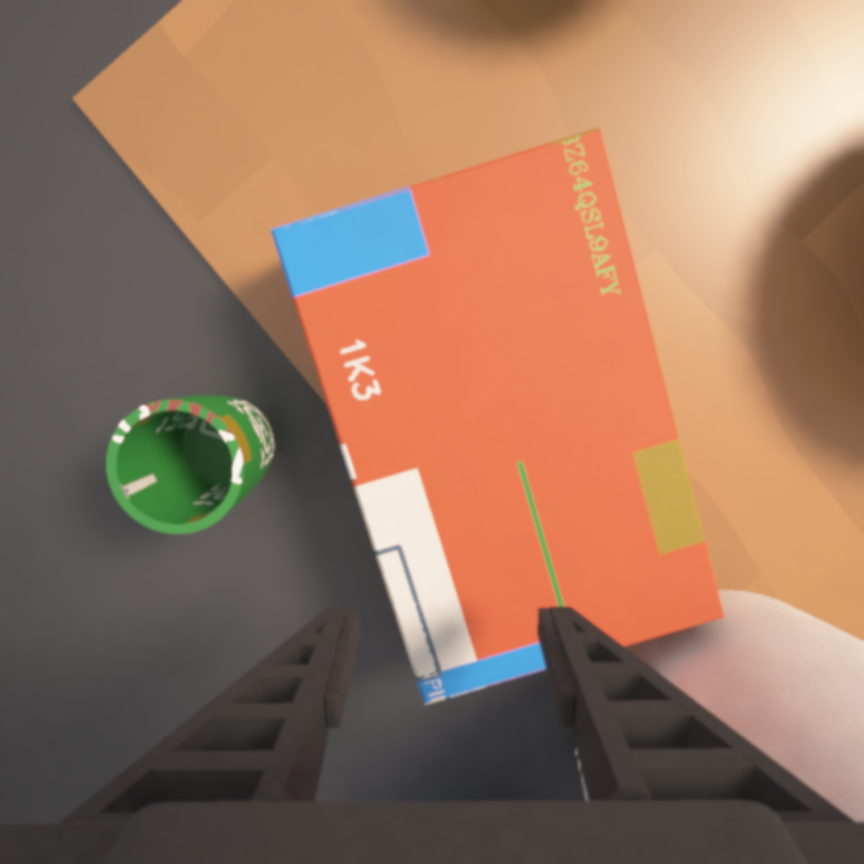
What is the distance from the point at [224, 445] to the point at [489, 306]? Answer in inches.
3.3

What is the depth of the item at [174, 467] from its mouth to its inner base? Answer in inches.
1.4

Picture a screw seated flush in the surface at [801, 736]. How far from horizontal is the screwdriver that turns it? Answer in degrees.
2

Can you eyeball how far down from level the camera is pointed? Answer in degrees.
83

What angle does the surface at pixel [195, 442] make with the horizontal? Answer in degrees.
0

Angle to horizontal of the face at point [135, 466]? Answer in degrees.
89

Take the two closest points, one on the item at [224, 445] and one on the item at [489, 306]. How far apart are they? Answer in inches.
0.8

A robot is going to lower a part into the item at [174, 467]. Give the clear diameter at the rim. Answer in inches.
1.0

